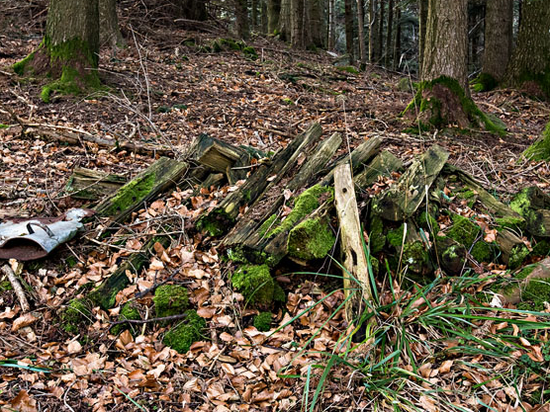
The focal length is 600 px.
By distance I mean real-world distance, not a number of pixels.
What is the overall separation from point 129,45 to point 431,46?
6184mm

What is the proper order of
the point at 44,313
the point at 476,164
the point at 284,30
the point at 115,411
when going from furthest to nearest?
the point at 284,30 > the point at 476,164 > the point at 44,313 > the point at 115,411

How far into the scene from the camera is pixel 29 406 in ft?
11.2

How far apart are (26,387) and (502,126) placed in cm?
752

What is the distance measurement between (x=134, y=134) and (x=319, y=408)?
500 centimetres

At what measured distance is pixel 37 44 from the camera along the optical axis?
421 inches

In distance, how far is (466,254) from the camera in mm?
4347

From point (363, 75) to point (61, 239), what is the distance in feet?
32.7

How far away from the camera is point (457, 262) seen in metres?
4.31

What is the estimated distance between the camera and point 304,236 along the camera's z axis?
426 centimetres

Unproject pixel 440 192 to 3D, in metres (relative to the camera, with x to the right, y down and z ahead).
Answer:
(1.34, -0.11, 4.83)

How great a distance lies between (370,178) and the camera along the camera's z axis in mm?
4919

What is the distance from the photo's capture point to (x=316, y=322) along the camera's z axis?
162 inches

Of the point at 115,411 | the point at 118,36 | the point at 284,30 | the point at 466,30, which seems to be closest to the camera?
the point at 115,411

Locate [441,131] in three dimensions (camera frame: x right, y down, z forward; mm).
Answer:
(2289, -1021, 8182)

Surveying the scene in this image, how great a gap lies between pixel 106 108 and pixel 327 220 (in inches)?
197

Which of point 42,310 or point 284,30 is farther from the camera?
point 284,30

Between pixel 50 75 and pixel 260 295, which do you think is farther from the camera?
pixel 50 75

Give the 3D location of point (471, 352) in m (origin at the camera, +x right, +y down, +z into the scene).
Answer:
(1.19, 0.89, 3.66)

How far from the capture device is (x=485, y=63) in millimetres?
12817

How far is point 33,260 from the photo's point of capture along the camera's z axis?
448 cm

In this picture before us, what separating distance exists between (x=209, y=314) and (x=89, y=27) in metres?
6.08

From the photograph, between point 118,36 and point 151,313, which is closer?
point 151,313
